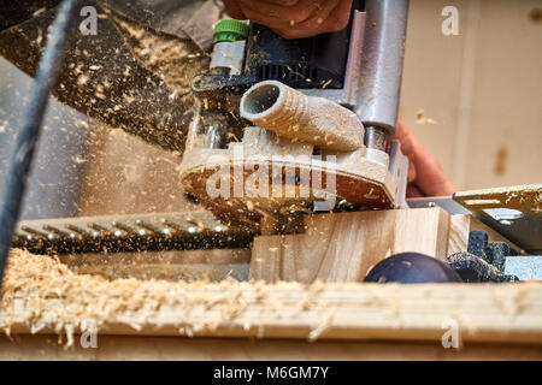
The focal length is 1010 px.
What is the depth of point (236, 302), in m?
0.54
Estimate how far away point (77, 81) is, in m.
0.89
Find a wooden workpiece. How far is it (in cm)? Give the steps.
Location: (357, 243)
Edge pixels: (251, 262), (467, 224)
Span in pixels = √((467 - 251)² + (262 - 224)²) = 219 px
Physical span ≈ 16.8 cm
Distance from the camera = focal length · physical span / span in pixels = 1010 · 16.8 / 219 = 77.5 cm
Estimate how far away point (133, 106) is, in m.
0.91
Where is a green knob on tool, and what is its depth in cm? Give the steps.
Location: (230, 30)
Edge pixels: (214, 33), (249, 28)
Span in pixels = √((249 - 214)² + (33 - 28)²) = 35 px
Physical span ≈ 2.8 cm
Distance from the camera = focal length · physical span / span in pixels = 1010 · 2.8 / 35 = 80.8 cm
